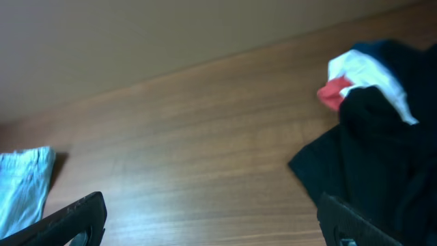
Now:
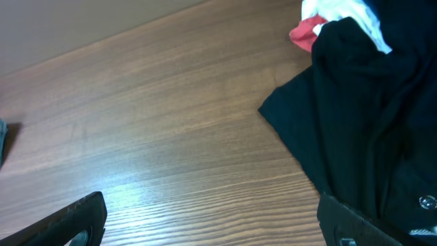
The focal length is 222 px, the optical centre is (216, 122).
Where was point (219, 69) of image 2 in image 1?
[251, 120]
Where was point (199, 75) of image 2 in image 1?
[232, 124]
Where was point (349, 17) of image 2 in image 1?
[375, 85]
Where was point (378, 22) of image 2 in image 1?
[403, 94]
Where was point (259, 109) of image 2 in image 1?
[288, 163]
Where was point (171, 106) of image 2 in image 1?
[205, 152]
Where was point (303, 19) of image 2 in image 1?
[330, 79]
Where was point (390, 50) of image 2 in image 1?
[415, 122]
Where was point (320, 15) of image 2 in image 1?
[347, 77]
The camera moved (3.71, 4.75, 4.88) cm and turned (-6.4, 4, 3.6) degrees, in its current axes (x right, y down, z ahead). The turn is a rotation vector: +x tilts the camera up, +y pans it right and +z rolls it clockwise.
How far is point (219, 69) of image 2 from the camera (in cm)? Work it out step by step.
Same point in image 1: (251, 120)
Lens distortion: small
Corrected for the turn = (251, 120) rotated by (6.4, -4, -3.6) degrees = (234, 93)
Parallax in y = 93 - 69 = 24 px
Pixels from centre = 93 - 122 = -29 px
Depth = (focal length * move down - pixels from centre * move ahead) / parallax = (222 * 4.75 - (-29) * 4.88) / 24 = (1054.5 - (-141.52)) / 24 = 1196.02 / 24 = 49.8 cm
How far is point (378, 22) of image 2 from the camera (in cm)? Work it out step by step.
Same point in image 1: (403, 94)
Lens distortion: small
Corrected for the turn = (403, 94) rotated by (6.4, -4, -3.6) degrees = (379, 60)
Parallax in y = 60 - 22 = 38 px
Pixels from centre = 60 - 122 = -62 px
Depth = (focal length * move down - pixels from centre * move ahead) / parallax = (222 * 4.75 - (-62) * 4.88) / 38 = (1054.5 - (-302.56)) / 38 = 1357.06 / 38 = 35.7 cm
